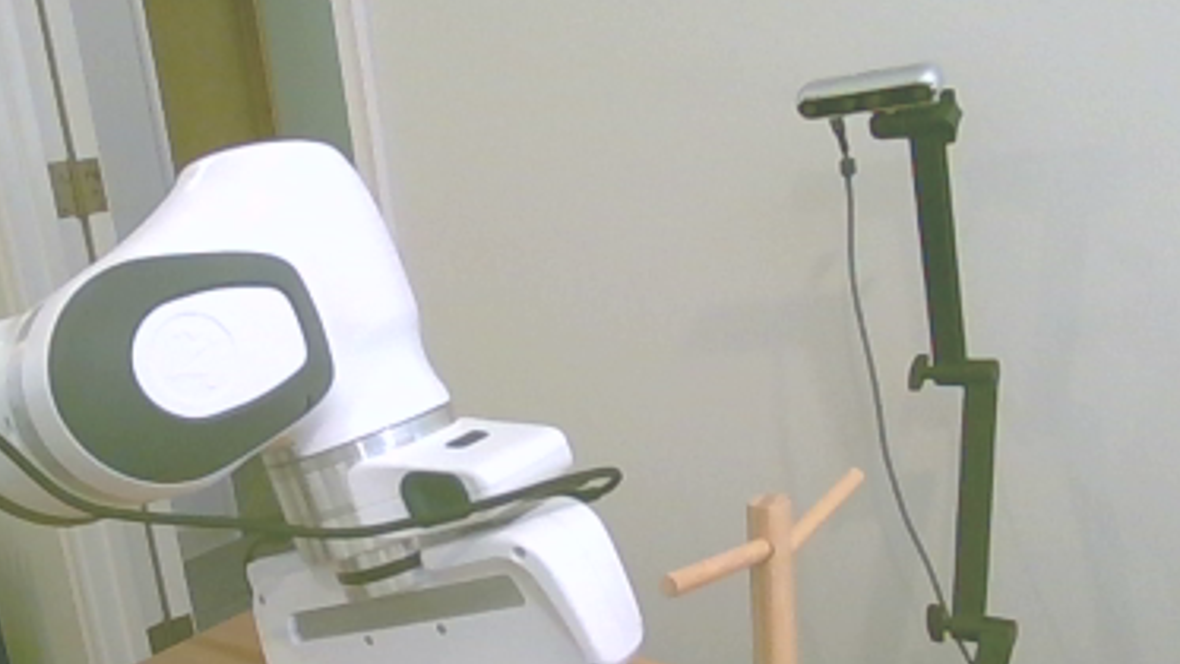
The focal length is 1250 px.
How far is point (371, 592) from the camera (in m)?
0.560
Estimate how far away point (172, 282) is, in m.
0.454
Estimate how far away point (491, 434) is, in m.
0.531
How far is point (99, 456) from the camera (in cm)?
45.2
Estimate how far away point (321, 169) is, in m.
0.518
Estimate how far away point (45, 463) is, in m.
0.483
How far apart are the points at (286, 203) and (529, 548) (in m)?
0.170
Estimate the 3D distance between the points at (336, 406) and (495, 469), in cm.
7.3
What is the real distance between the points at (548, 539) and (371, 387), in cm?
9.8
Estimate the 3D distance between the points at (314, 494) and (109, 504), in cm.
8.3
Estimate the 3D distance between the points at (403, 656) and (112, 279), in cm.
21.0
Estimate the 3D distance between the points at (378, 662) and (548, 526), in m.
0.122
